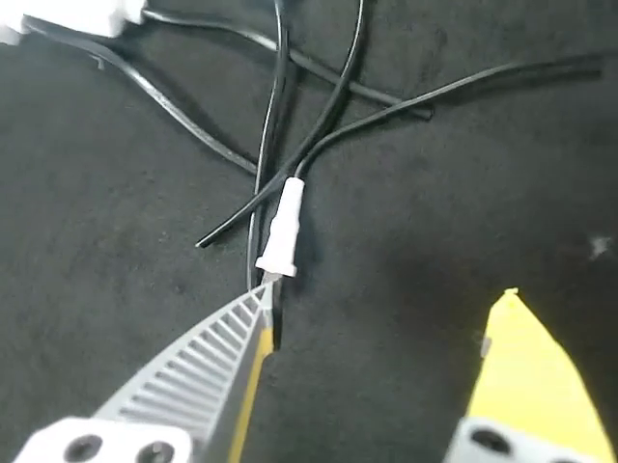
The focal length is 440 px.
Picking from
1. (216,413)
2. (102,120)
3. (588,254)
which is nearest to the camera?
(216,413)

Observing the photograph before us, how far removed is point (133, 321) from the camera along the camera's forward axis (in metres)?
0.19

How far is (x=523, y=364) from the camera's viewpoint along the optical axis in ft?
0.32

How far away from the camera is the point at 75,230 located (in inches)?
7.56

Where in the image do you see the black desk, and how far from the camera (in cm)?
(117, 241), 18.9 cm

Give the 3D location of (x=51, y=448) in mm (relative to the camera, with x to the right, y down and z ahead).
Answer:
(-39, 35, 69)

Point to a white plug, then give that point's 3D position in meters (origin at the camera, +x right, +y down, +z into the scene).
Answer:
[279, 230], at (-0.007, 0.002, 0.167)

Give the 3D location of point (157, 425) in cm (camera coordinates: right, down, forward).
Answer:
(-2.3, 3.3, 7.3)

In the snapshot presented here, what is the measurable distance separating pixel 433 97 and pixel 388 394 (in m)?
0.12

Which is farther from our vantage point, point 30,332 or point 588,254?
point 30,332

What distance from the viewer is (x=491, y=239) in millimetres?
166

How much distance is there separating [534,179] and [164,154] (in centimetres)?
14.6

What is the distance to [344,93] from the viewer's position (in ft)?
0.57

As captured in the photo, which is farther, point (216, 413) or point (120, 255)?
point (120, 255)

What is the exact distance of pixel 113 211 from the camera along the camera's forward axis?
18.9 centimetres

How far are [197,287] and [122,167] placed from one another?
61 millimetres

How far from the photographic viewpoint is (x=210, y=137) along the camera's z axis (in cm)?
17.7

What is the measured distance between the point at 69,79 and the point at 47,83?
0.01 meters

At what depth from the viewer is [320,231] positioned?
176 mm
